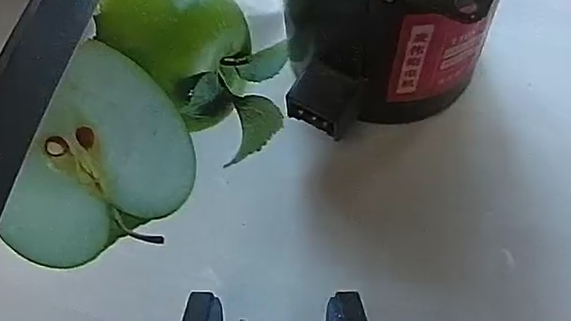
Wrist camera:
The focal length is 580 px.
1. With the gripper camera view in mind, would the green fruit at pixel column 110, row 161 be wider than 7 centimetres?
no
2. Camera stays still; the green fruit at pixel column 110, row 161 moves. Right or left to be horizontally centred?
right
